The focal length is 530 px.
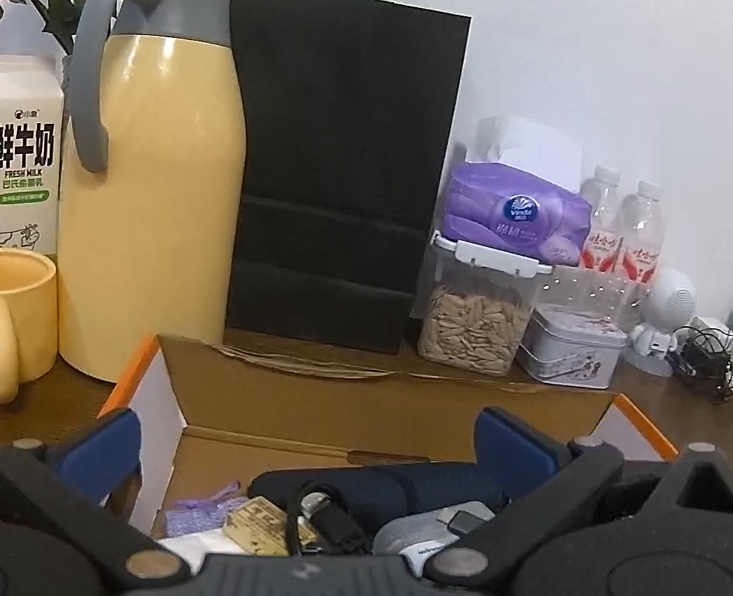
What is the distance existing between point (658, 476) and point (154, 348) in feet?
0.879

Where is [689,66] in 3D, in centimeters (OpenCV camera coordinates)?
(43.3, -29.3, 54.4)

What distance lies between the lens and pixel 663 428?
47.1 cm

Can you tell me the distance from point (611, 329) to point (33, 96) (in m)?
0.614

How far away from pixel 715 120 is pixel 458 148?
15.14 inches

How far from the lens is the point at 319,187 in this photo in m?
0.467

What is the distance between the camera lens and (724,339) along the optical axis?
60.1 cm

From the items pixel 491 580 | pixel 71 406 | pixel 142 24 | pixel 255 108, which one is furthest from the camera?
pixel 255 108

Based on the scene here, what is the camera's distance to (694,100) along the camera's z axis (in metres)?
0.560

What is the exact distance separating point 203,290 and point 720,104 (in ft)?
2.256

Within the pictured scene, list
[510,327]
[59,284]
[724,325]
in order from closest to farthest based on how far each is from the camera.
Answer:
[59,284]
[510,327]
[724,325]

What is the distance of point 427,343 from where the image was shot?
51.2 centimetres

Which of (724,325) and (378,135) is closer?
(378,135)

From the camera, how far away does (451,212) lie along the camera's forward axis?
468 millimetres

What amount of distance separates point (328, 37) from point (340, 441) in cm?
33.7

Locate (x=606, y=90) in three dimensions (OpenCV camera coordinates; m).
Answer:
(0.297, -0.245, 0.551)

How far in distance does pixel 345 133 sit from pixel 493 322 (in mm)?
223

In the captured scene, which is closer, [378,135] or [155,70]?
[155,70]

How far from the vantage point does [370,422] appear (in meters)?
0.335

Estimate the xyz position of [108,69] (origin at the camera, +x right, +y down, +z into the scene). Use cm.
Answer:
(-16.7, -15.1, 29.1)

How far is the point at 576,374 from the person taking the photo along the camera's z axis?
52.2cm

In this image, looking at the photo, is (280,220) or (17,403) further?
(280,220)

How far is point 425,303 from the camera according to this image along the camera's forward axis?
1.765ft
